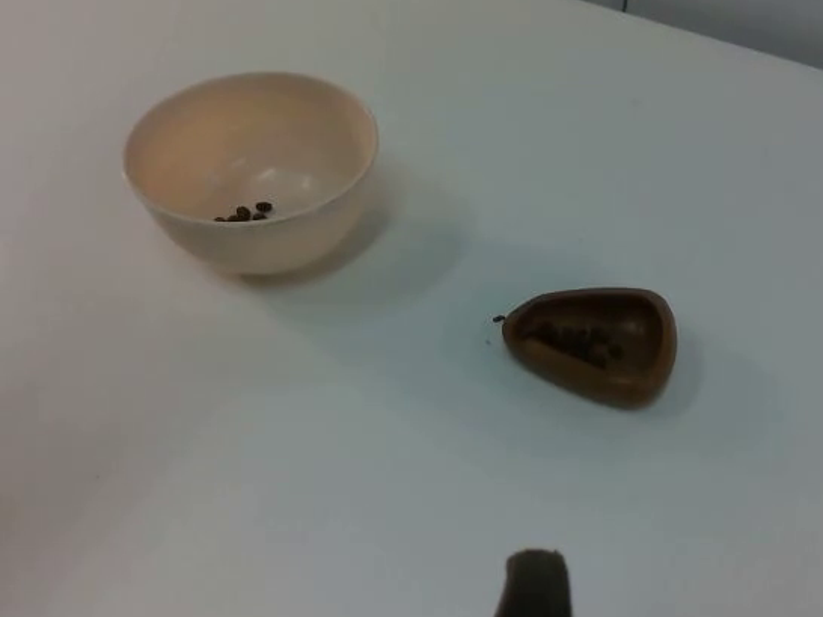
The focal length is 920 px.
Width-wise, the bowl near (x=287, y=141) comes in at 134 millimeters.
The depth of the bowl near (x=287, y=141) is 594 millimeters.
